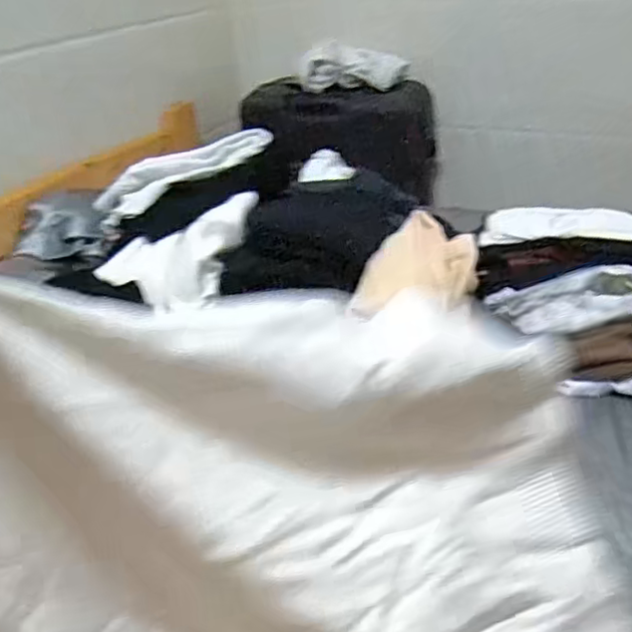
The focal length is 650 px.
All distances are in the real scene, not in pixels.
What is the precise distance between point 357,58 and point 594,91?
0.60 m

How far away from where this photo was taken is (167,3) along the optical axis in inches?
70.79

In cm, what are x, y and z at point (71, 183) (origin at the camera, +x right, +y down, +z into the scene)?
(-51.9, -28.0, 137.6)

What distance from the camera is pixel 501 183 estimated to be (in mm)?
1867

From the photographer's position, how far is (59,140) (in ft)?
5.67

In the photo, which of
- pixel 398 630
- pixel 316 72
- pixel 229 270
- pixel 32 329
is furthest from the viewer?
pixel 316 72

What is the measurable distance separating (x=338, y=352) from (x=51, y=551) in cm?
21.5

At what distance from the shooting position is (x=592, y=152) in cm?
167.9

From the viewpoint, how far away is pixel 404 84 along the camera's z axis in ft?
5.69

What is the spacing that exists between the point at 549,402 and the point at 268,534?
0.24 metres

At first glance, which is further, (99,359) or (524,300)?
(524,300)

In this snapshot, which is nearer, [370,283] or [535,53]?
[370,283]

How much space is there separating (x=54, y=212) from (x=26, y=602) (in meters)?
0.97

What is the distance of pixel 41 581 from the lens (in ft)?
1.28

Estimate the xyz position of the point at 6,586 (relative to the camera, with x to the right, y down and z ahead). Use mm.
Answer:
(-181, 158, 380)

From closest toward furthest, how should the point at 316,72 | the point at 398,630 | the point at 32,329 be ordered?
the point at 32,329, the point at 398,630, the point at 316,72

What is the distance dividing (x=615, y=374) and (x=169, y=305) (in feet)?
2.13

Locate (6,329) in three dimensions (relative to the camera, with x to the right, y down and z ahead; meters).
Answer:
(-0.159, 0.007, 0.333)

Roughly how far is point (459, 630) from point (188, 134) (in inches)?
53.04

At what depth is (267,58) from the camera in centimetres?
191.9

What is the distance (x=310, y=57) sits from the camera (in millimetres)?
1601

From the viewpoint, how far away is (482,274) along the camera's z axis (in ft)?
3.59

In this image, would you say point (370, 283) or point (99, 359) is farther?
point (370, 283)
